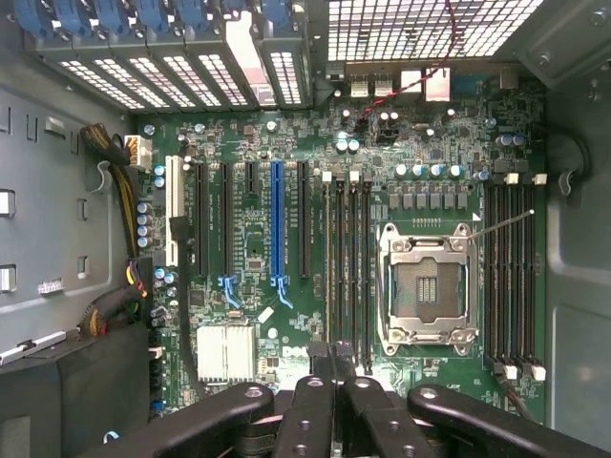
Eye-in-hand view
Need depth of the motherboard at (248, 248) from the camera. Report lengths in centimetres. Digits only. Answer: 30.1
Which one's nearer, the empty CPU socket at (427, 286) or pixel (441, 420)? Answer: pixel (441, 420)
Estimate the real-world distance between the motherboard at (248, 248) and the empty CPU socket at (427, 286). Report lengths in centimetres. Digits only. Answer: 14.3
Check whether the distance from the camera to pixel (253, 417) exceeds 4cm. Answer: Yep.
For my depth test, please say which of pixel (497, 137) and pixel (430, 29) is the farther object. Answer: pixel (497, 137)
Which object has the greater depth, pixel (238, 129) or pixel (242, 31)? Answer: pixel (238, 129)
So how far away from us is pixel (585, 112) in this picture in centimetres? Digits only. Answer: 24.5
